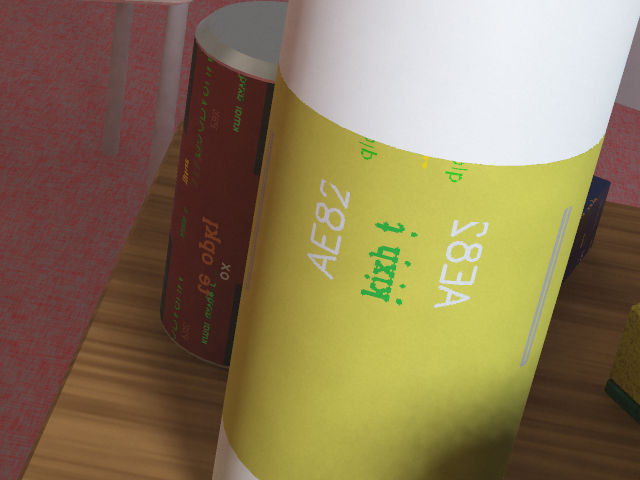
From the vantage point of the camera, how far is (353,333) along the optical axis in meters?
0.359

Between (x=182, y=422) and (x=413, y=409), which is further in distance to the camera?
(x=182, y=422)

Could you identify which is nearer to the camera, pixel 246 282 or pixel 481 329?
pixel 481 329

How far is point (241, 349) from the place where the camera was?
39.6 cm

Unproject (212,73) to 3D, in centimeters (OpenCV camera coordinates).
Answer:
(-3.5, -5.5, 45.7)

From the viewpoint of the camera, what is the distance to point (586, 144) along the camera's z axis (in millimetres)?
346

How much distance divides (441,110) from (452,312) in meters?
0.056

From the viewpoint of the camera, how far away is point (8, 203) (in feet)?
7.201

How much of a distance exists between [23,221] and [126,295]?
5.450 ft

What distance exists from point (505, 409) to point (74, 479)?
0.477ft

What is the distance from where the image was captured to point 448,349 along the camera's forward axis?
0.359m

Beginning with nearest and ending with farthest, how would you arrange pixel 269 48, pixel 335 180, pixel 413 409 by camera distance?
1. pixel 335 180
2. pixel 413 409
3. pixel 269 48

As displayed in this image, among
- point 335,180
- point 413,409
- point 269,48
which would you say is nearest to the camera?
point 335,180

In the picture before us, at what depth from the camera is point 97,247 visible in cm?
212.6

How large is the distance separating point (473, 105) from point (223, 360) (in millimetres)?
205

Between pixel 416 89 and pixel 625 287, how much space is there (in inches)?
12.27

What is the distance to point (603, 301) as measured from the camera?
596 millimetres

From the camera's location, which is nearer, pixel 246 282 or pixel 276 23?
pixel 246 282

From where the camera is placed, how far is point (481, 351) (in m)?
0.364

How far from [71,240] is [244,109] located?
1.715 m

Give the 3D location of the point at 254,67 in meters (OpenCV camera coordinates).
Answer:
(-0.021, -0.055, 0.448)

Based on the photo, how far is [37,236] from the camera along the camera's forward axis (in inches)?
83.65

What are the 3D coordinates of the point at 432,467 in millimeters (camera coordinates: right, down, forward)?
(31, 62, 380)
